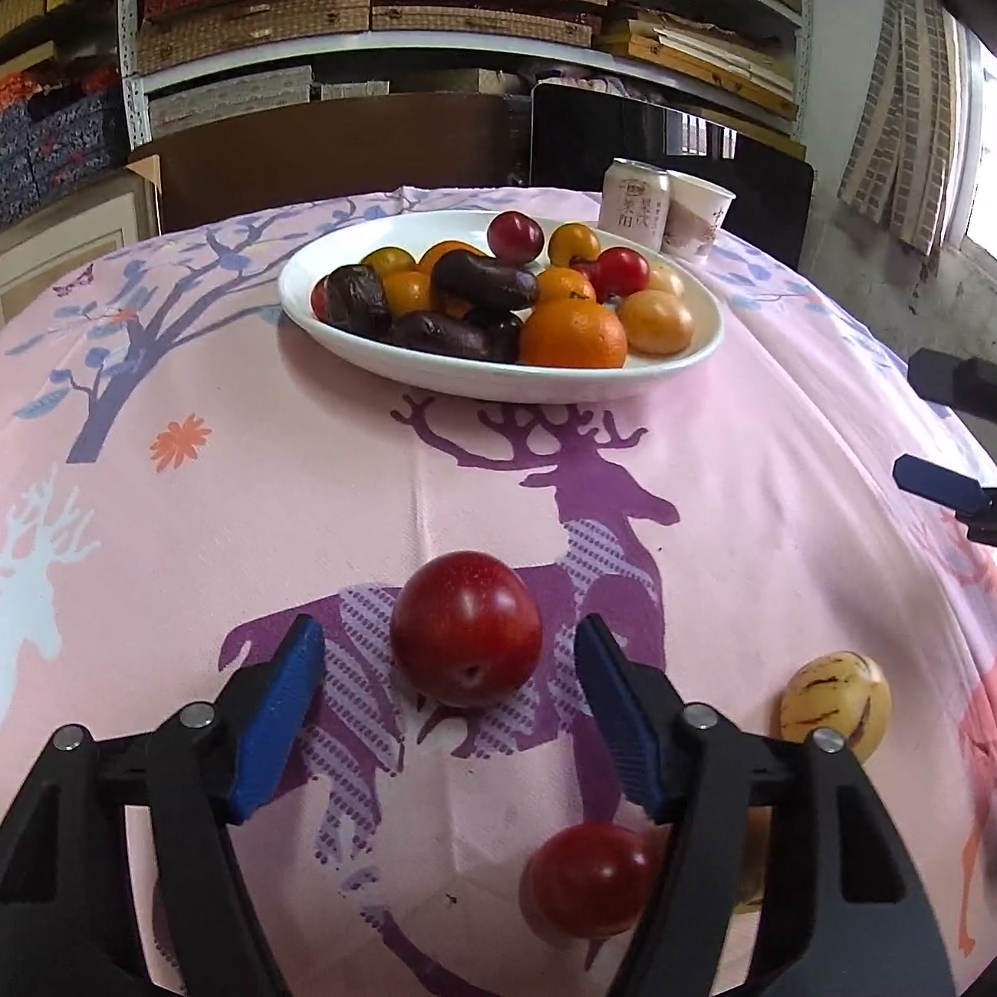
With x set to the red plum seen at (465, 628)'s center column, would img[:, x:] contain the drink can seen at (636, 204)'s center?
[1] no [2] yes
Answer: [2] yes
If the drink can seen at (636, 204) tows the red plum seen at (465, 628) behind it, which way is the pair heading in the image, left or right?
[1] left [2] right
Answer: [2] right
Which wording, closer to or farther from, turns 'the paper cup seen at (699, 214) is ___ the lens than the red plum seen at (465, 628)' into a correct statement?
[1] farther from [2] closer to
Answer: [1] farther from
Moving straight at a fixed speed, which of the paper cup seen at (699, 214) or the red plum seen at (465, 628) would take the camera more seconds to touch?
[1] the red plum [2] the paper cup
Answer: [2] the paper cup
